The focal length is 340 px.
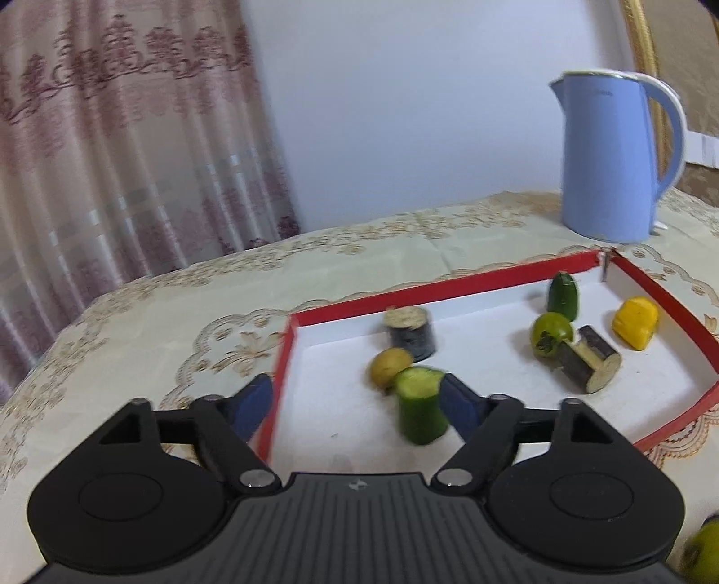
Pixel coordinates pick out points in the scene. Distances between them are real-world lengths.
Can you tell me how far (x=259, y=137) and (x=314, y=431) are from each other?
120.2 centimetres

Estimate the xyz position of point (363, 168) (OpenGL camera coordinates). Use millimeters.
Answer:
(21, 459, -1127)

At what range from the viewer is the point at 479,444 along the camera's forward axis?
2.87 inches

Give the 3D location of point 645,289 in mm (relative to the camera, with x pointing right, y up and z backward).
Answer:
(254, 8, -215)

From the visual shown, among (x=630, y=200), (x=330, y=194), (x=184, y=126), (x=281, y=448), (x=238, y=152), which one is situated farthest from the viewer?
(x=330, y=194)

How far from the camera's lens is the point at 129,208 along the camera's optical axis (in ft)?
2.478

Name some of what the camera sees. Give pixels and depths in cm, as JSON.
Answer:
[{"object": "small yellow-brown fruit", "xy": [389, 366], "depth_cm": 21.7}, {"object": "red-walled tray", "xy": [342, 310], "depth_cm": 28.9}, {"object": "green persimmon", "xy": [551, 335], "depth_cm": 20.3}]

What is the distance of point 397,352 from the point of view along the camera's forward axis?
22.3cm

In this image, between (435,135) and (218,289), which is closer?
(218,289)

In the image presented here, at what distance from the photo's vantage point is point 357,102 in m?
0.999

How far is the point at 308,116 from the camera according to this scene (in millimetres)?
1071

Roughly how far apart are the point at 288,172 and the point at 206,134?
36.6 centimetres

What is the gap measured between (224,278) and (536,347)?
0.426 meters

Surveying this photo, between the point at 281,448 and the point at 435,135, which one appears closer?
the point at 281,448

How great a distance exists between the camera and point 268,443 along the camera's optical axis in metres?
0.181

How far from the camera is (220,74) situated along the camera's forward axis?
2.993 feet

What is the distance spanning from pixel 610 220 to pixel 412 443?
386 millimetres

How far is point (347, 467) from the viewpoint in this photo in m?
0.184
